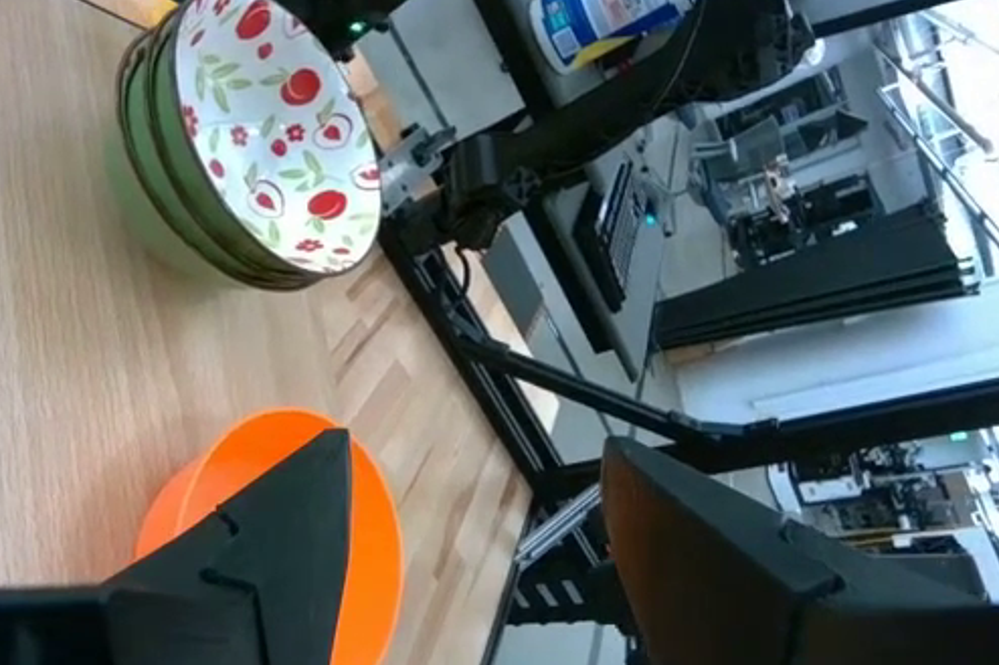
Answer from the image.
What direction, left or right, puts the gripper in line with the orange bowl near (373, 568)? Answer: Easy: left.
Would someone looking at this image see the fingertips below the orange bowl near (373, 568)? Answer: No.
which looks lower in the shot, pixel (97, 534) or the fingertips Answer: In the shot, pixel (97, 534) appears lower than the fingertips.
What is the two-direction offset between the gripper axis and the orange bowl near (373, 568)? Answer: You'd move 3.6 centimeters to the left and 14.6 centimeters down.
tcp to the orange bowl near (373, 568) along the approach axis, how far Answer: 15.6 centimeters in the pointing direction.
